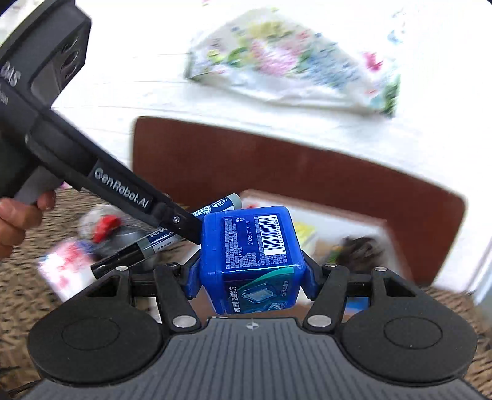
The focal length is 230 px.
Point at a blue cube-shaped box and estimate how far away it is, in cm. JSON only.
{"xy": [251, 254], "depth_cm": 10.7}
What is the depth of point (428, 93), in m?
0.341
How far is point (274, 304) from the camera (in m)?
0.113
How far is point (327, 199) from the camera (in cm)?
43.6
